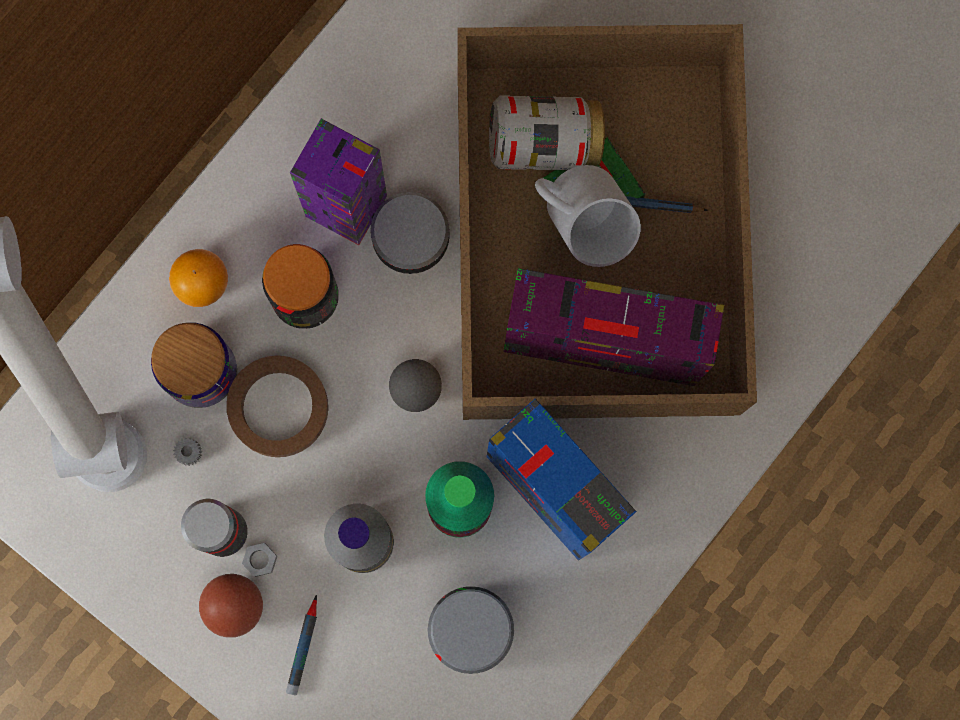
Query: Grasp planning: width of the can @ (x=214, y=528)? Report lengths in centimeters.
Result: Around 5 centimetres.
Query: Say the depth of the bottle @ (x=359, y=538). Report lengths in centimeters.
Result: Around 184 centimetres.
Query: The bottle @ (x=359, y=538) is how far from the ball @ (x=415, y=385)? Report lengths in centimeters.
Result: Around 22 centimetres.
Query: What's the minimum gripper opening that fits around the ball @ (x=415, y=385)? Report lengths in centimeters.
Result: Around 5 centimetres.
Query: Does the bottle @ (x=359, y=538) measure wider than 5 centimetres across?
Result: Yes.
